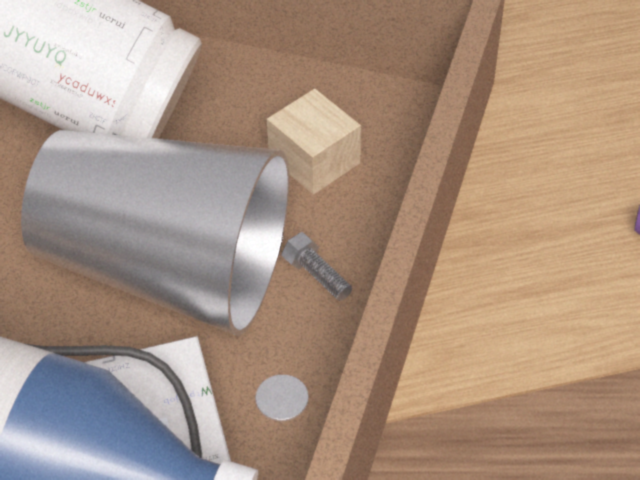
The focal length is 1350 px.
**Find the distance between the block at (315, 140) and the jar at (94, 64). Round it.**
about 12 cm

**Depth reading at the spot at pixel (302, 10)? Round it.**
about 75 cm

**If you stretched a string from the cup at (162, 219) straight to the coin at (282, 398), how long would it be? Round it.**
about 10 cm

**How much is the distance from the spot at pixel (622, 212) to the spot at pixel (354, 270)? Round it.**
about 15 cm

